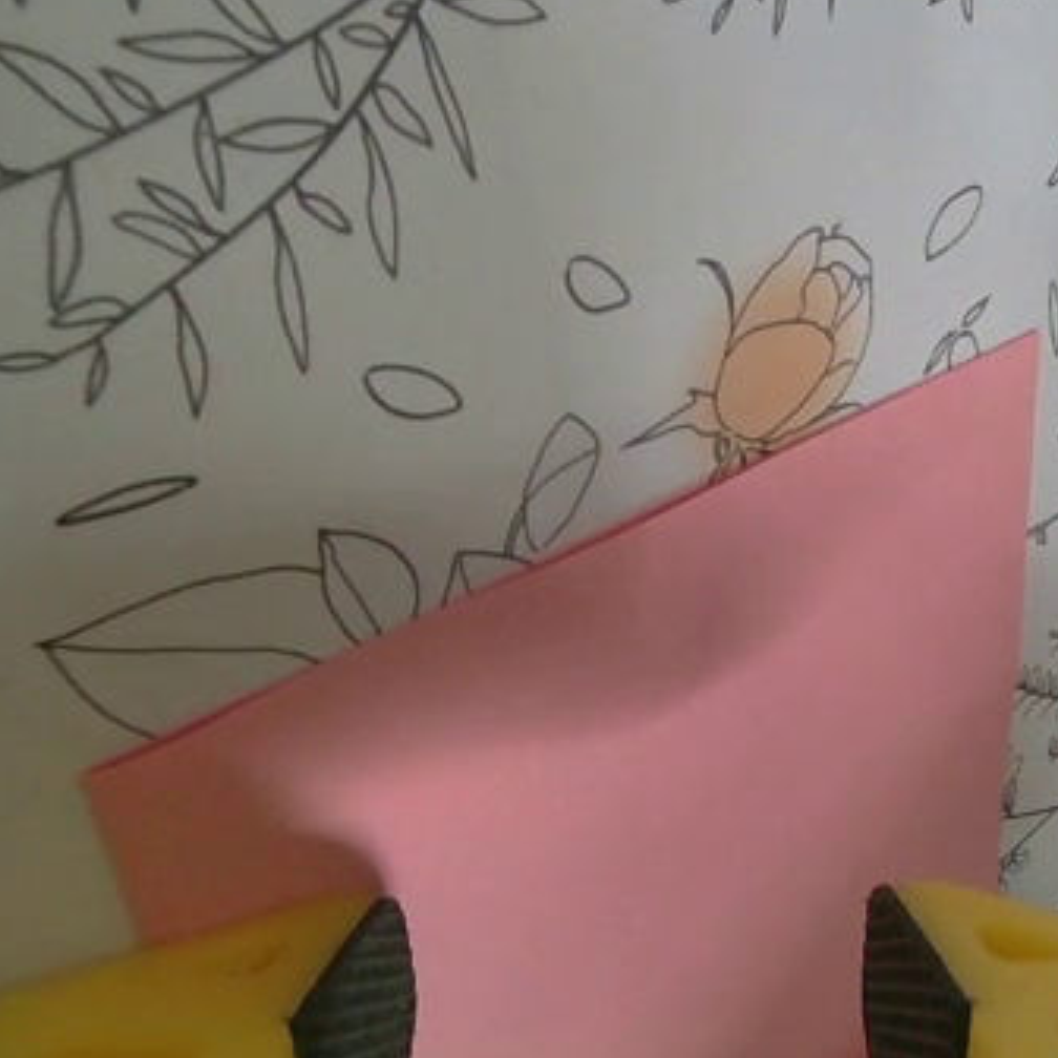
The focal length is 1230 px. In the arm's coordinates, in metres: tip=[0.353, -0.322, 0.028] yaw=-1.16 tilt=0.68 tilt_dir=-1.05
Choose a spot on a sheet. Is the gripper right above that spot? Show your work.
Sheet: pixel (659, 741)
Where the gripper would land: (543, 865)
Offset right in the picture ≈ 0.012 m
Offset up in the picture ≈ 0.008 m
Picture right, in the arm's axes = (cos(yaw), sin(yaw)) = (cos(-1.16), sin(-1.16)) = (0.399, -0.917)
Picture up, in the arm's axes = (-sin(yaw), cos(yaw)) = (0.917, 0.399)
Move = offset right × picture right + offset up × picture up = 0.012 × (0.399, -0.917) + 0.008 × (0.917, 0.399) = (0.012, -0.008) m
Goal = tip + move = (0.353, -0.322) + (0.012, -0.008) = (0.365, -0.330) m
Distance to move = √(0.012² + (-0.008)²) = 0.014 m
Lined up (within 0.02 m)? 0.014 < 0.02, so yes
